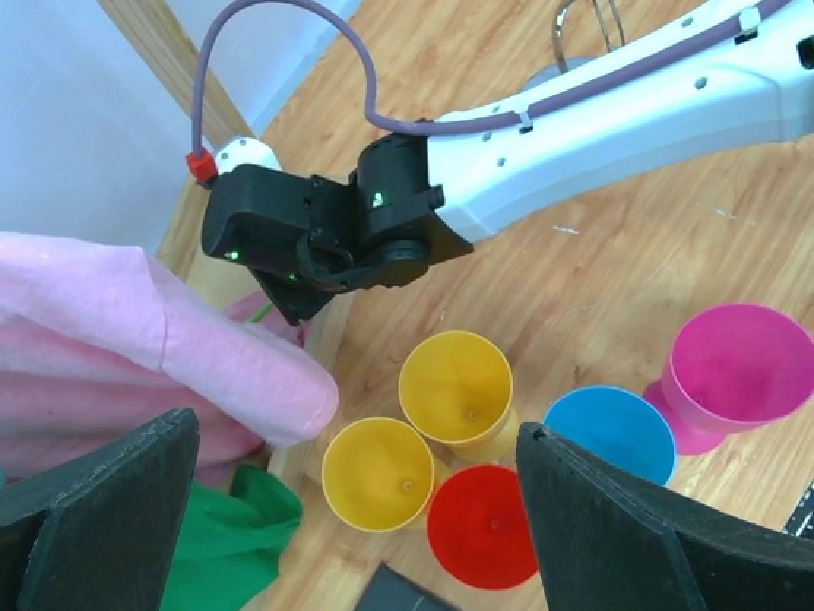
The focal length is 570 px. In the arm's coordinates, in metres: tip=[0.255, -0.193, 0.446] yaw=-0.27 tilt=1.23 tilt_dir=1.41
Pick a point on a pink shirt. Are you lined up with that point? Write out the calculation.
Pink shirt: at (29, 350)
Where the gripper would land if lowered straight down: (486, 518)
Error right in the image ≈ -0.183 m
Error up in the image ≈ 0.057 m
Image right, in the arm's axes = (cos(yaw), sin(yaw)) = (cos(-0.27), sin(-0.27)) = (0.964, -0.267)
Image up, in the arm's axes = (-sin(yaw), cos(yaw)) = (0.267, 0.964)
Move = error right * image right + error up * image up = -0.183 * (0.964, -0.267) + 0.057 * (0.267, 0.964) = (-0.161, 0.104) m
Target = tip + move = (0.255, -0.193) + (-0.161, 0.104) = (0.094, -0.089) m
Distance to move = sqrt((-0.161)^2 + 0.104^2) = 0.192 m
Lined up (within 0.02 m)? 0.192 >= 0.02, so no
